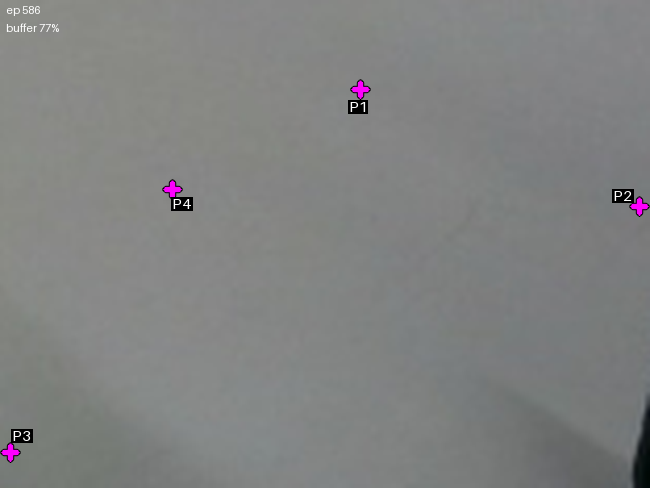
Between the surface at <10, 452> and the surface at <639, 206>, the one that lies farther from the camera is the surface at <639, 206>.
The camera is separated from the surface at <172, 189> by 0.138 metres.
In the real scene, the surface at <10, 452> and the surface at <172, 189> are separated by 0.047 metres, point to point.
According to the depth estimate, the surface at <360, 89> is 0.150 metres from the camera.
